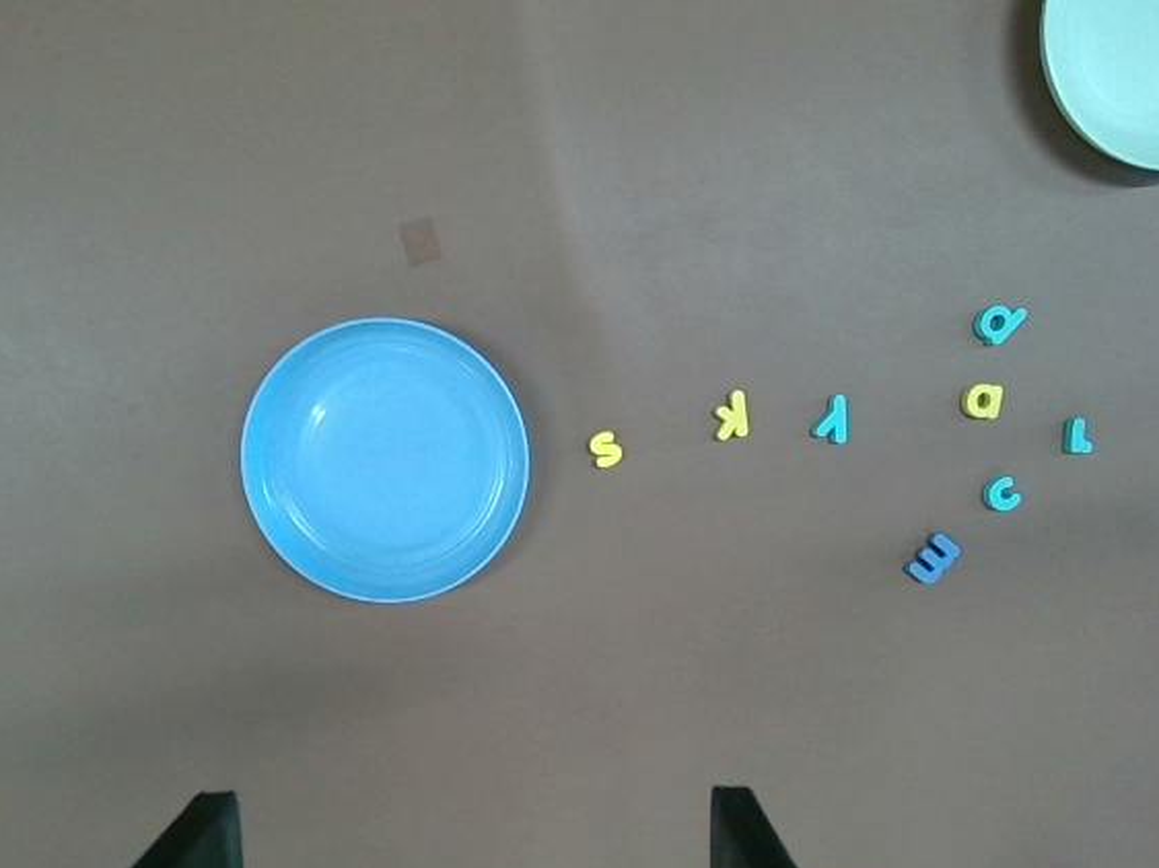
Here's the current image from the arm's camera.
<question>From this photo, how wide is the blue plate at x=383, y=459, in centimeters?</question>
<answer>Best guess: 19.9cm.</answer>
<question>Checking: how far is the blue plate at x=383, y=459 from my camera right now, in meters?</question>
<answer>Somewhere near 0.570m.</answer>
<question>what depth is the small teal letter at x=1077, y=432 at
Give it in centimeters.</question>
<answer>Roughly 58.2cm from the viewpoint.</answer>
